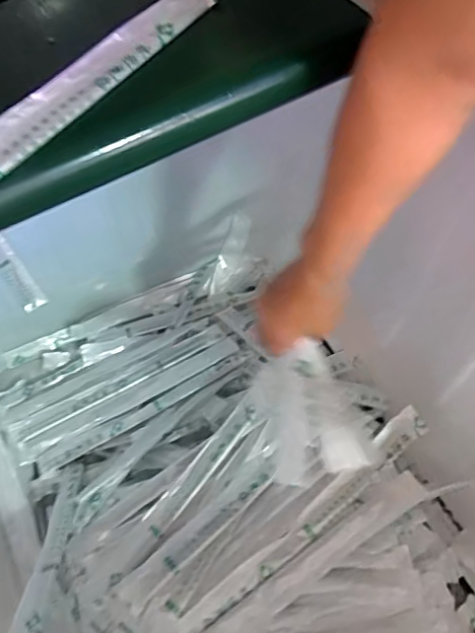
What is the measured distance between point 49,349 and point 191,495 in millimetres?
297

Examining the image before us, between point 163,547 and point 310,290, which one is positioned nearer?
point 310,290

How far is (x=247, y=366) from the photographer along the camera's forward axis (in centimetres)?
68.7

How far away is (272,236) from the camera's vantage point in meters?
0.75

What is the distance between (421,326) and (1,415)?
1.624ft

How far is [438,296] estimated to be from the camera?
0.53 metres

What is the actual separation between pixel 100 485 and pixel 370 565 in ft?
0.88

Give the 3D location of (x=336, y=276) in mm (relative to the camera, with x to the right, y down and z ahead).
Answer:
(74, -32, 419)

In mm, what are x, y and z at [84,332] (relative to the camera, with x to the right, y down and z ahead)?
(-207, 20, 737)

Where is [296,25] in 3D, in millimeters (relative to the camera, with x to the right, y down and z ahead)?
(40, -200, 361)

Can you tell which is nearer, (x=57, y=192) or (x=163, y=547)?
(x=57, y=192)

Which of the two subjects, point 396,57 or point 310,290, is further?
point 310,290

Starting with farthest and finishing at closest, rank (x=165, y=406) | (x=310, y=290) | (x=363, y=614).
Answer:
1. (x=165, y=406)
2. (x=363, y=614)
3. (x=310, y=290)

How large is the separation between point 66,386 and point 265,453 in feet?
0.91

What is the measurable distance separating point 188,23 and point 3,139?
15.0 cm

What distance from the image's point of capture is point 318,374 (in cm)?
46.9

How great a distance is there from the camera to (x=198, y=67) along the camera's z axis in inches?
13.37

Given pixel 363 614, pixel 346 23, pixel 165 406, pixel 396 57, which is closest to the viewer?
pixel 396 57

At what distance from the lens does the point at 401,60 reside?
27.9cm

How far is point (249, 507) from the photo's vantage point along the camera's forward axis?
1.745 feet

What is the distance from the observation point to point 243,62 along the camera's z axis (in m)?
0.34

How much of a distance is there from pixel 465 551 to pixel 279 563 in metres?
0.23

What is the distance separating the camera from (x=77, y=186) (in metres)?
0.32
